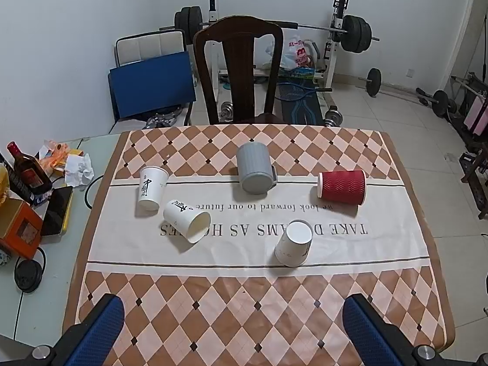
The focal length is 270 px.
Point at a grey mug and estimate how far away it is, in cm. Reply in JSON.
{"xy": [257, 174], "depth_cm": 56.8}
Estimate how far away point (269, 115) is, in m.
1.31
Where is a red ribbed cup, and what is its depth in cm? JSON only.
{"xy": [344, 186], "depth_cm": 55.5}
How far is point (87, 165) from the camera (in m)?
0.69
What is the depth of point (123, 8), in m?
1.11
